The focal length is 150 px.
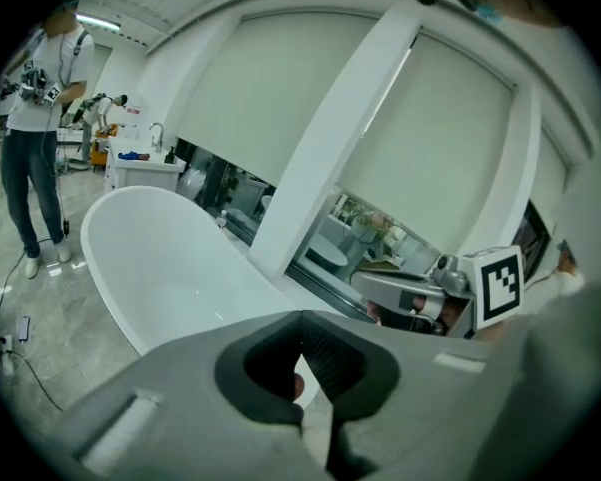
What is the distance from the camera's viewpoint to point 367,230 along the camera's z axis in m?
1.024

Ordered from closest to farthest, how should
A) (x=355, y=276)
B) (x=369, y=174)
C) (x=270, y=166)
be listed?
1. (x=355, y=276)
2. (x=369, y=174)
3. (x=270, y=166)

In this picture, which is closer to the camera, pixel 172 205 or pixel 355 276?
pixel 355 276

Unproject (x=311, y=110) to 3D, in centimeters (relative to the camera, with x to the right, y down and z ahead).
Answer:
(6.2, -76.7, 72.5)

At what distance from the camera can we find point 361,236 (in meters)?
1.057

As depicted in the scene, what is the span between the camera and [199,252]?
2.877ft

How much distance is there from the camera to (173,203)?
0.789 m

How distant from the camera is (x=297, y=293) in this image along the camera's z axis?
1011 mm

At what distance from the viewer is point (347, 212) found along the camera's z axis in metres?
1.054

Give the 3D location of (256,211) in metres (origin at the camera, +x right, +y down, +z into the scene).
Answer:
(-0.419, -0.276, 1.392)

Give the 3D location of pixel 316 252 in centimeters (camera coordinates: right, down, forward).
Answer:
(13.2, 9.9, 123.2)

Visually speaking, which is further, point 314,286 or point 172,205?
point 314,286

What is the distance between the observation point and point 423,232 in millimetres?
659

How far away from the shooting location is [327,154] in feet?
2.068

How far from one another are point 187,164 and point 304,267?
5.643 ft

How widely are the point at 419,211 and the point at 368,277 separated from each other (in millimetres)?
750

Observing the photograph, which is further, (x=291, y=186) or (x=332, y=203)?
(x=332, y=203)

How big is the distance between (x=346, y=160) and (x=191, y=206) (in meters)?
0.989

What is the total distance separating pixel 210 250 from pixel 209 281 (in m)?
0.214

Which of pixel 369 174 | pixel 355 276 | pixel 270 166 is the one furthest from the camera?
pixel 270 166

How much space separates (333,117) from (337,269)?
1.023 m

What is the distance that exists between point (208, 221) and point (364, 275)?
3.245 feet

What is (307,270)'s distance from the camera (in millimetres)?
1200
